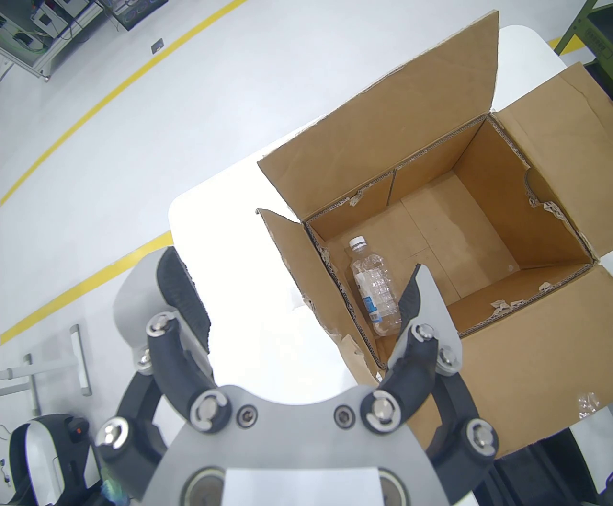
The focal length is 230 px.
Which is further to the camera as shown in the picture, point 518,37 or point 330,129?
point 518,37

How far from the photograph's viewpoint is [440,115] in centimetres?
28.1

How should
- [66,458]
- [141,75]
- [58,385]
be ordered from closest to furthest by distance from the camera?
[66,458] → [58,385] → [141,75]

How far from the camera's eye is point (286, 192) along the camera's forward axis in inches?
11.74

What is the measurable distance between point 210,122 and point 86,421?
6.847 feet

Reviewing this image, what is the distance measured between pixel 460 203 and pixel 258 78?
1.462 metres

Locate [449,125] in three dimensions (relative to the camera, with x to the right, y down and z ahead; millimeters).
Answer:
(205, -177, 299)

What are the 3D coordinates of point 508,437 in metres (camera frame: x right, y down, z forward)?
(0.220, 0.190, 0.214)

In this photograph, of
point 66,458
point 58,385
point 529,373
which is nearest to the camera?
point 529,373

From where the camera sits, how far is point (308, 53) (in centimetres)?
128.8

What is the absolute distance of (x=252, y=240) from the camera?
1.786ft

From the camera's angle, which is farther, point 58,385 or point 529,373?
point 58,385

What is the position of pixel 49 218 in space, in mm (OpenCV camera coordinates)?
(-2054, -304, 1736)

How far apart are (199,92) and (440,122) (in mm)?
1722

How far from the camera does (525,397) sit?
0.726ft

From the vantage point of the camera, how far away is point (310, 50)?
1289 mm

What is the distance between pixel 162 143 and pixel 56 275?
4.259 ft

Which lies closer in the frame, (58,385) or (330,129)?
(330,129)

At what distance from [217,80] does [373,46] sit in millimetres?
979

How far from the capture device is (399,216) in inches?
18.19

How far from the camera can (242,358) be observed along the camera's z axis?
51.2 centimetres

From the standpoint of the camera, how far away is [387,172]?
334 mm

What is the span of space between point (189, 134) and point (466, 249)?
5.367 ft
